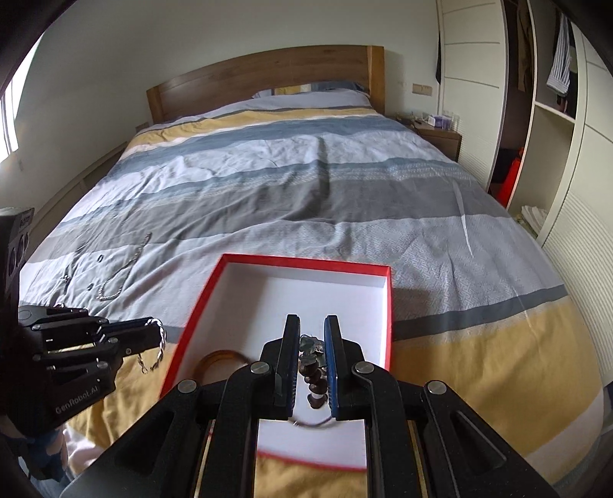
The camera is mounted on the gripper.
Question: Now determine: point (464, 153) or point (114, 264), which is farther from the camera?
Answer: Point (464, 153).

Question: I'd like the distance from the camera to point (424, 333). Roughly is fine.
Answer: 222 millimeters.

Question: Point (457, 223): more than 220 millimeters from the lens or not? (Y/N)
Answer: Y.

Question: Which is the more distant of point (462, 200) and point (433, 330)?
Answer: Point (462, 200).

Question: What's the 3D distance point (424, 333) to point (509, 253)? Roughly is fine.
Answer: 225 millimeters.

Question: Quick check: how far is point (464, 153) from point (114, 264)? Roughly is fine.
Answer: 1858 millimeters.

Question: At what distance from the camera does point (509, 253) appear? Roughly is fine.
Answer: 281 millimeters.

